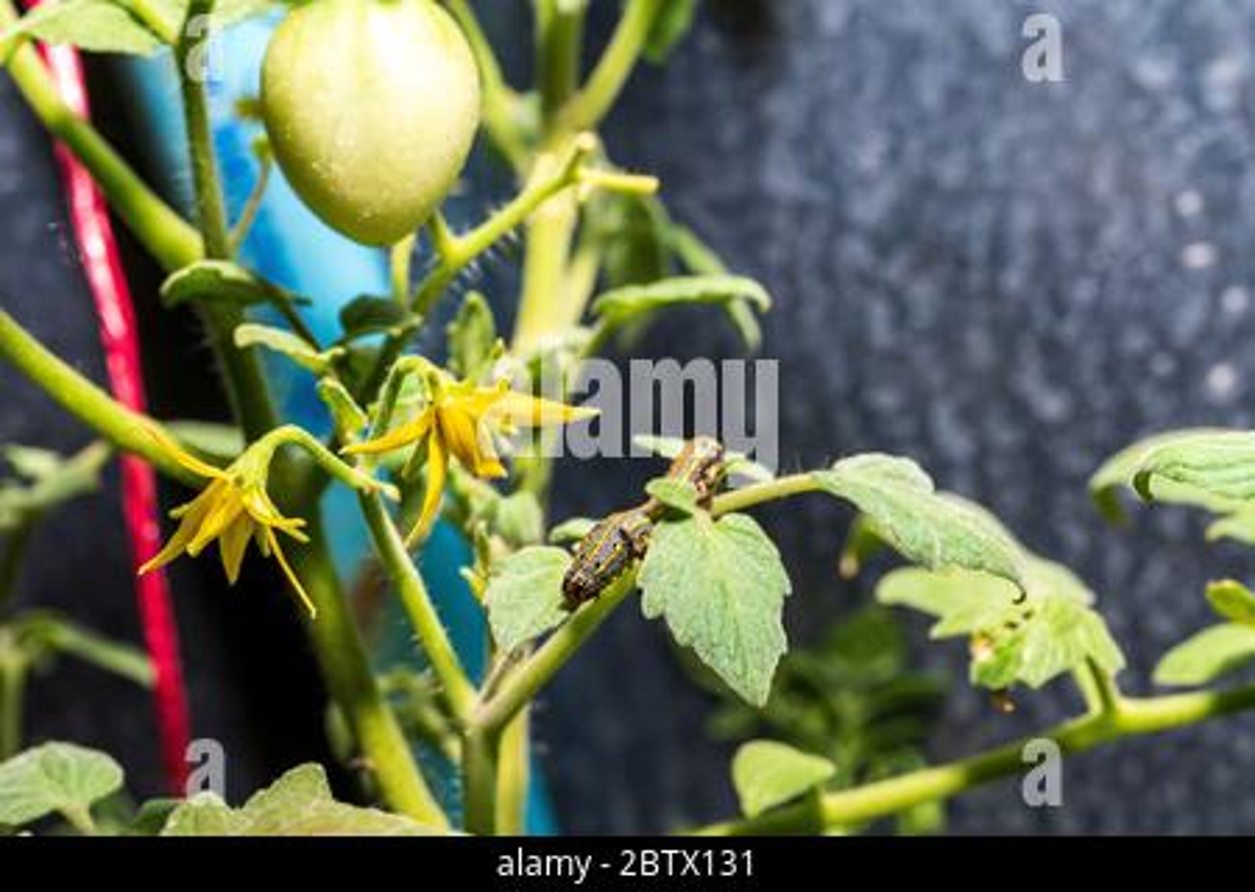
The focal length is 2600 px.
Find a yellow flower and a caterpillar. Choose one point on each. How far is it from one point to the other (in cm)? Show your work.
Yellow flower: at (467, 433), depth ≈ 37.7 cm
Caterpillar: at (637, 525), depth ≈ 39.2 cm
Offset in the image plane ≈ 2.8 cm
Depth offset = 39.2 - 37.7 = 1.5 cm
Distance = √(offset in the image plane² + depth offset²) = √(2.8² + 1.5²) = 3.2 cm
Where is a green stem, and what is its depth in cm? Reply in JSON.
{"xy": [361, 687], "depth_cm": 44.8}
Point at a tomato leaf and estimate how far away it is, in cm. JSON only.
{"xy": [720, 597], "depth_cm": 36.8}
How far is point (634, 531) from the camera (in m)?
0.391
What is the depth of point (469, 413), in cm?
37.8
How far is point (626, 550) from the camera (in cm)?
39.0
